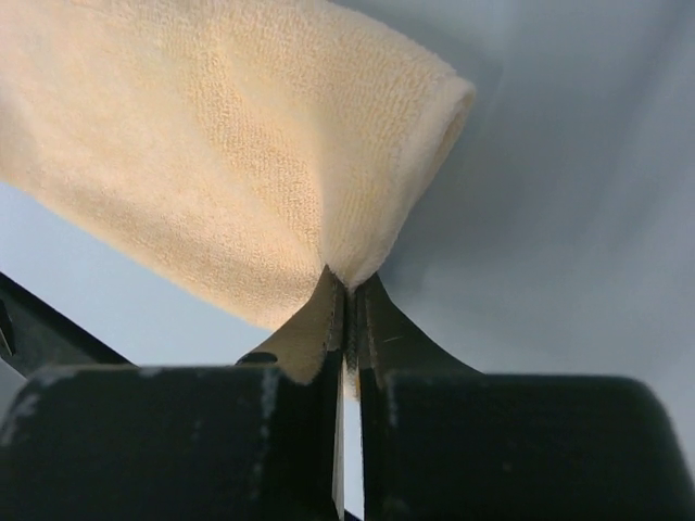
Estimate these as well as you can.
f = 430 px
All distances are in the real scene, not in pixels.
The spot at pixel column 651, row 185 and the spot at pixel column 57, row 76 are 21.8 centimeters apart.
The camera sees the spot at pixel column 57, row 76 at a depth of 17.6 centimeters.
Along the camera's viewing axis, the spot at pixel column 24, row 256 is 28.5 centimeters out.
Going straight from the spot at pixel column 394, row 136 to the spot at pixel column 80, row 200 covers 16.9 centimeters.
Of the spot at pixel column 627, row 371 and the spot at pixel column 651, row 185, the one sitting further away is the spot at pixel column 627, row 371.
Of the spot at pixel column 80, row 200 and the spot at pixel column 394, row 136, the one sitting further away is the spot at pixel column 80, row 200.
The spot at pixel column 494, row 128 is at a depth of 11.0 centimeters.
